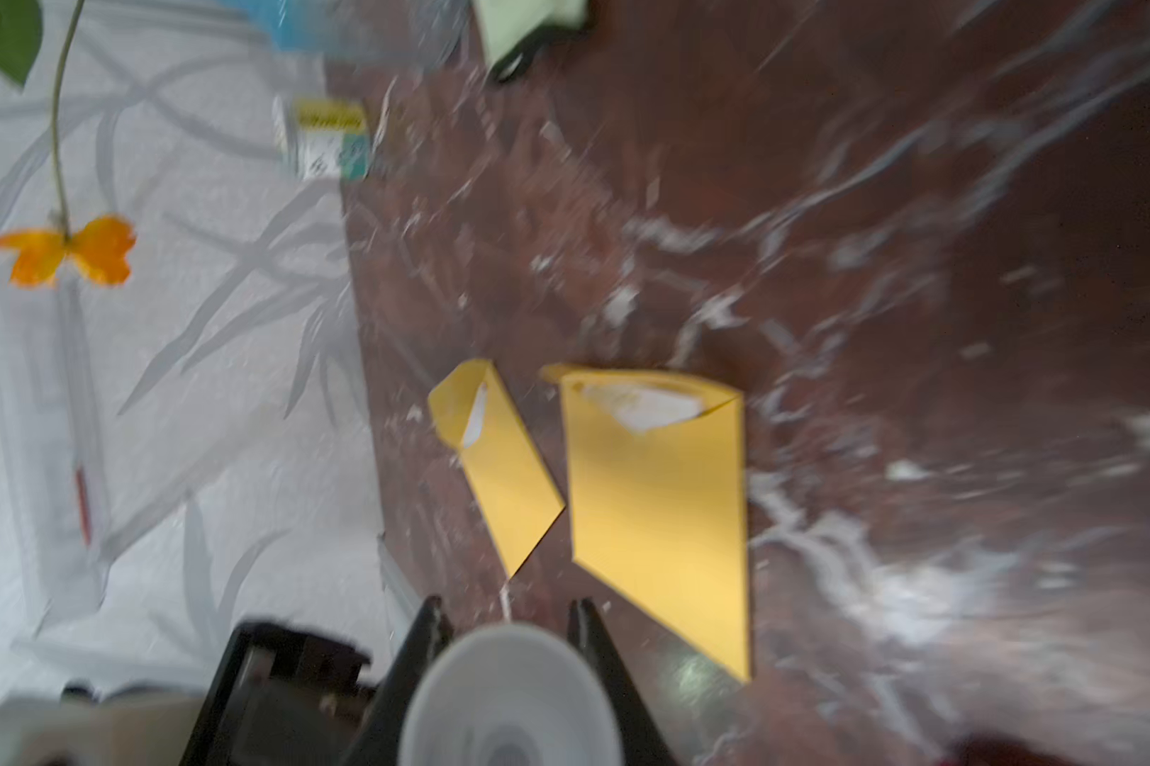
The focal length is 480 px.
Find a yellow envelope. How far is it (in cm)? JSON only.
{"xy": [480, 427], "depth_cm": 37.0}
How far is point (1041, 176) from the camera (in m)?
0.11
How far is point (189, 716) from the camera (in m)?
0.16
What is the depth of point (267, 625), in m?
0.19
